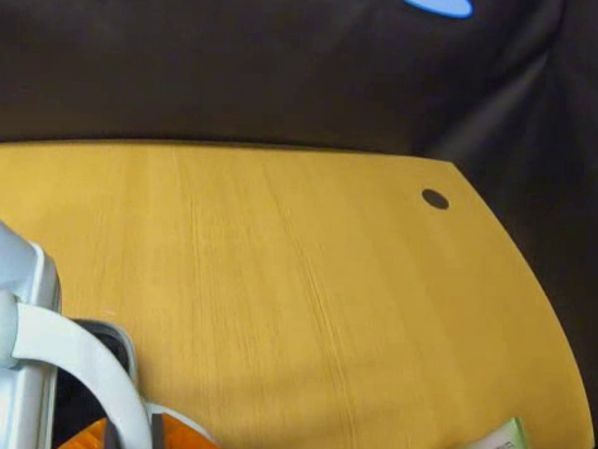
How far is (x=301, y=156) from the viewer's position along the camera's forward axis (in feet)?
2.37

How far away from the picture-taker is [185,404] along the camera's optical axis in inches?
13.19

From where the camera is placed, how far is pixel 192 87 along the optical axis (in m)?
0.57

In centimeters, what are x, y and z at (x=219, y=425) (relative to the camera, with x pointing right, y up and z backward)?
(-6.0, -21.1, -33.1)

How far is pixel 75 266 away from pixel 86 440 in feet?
1.21

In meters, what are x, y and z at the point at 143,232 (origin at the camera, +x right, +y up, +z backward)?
(-0.195, -0.010, -0.484)

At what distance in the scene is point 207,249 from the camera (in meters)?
0.49

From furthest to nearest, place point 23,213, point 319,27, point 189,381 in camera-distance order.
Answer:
1. point 319,27
2. point 23,213
3. point 189,381

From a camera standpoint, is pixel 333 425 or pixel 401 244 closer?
pixel 333 425

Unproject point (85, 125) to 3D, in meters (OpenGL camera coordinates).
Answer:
(-0.325, 0.187, -0.561)

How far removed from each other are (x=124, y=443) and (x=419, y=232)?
603 millimetres

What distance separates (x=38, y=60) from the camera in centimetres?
44.6

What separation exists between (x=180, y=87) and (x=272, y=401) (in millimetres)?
501

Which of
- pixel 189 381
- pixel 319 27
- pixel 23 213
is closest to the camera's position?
pixel 189 381

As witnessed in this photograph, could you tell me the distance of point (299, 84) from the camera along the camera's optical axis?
623 mm

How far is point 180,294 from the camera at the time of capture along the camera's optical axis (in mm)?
430

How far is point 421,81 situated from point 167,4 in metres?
0.44

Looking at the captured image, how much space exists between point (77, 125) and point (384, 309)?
0.55 m

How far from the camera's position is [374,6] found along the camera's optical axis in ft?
1.79

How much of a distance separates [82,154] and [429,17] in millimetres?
643

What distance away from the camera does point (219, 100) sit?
1.988ft

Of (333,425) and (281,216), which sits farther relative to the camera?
(281,216)

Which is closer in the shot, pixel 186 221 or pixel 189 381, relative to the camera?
pixel 189 381
